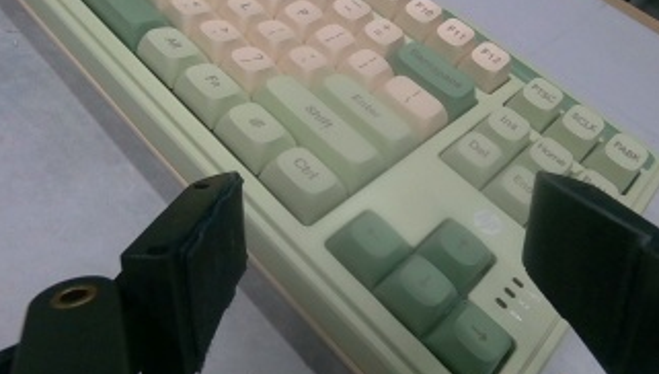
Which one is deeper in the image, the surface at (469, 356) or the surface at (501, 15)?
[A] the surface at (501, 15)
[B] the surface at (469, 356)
[A] the surface at (501, 15)
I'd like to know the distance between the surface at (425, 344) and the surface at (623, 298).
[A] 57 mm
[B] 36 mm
[A] 57 mm
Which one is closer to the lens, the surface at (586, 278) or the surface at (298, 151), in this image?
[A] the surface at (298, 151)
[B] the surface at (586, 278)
[B] the surface at (586, 278)
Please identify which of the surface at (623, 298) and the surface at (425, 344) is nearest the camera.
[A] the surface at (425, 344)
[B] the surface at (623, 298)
[B] the surface at (623, 298)
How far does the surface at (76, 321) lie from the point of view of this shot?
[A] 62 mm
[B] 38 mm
[A] 62 mm
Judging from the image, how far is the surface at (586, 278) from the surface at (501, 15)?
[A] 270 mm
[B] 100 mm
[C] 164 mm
[A] 270 mm
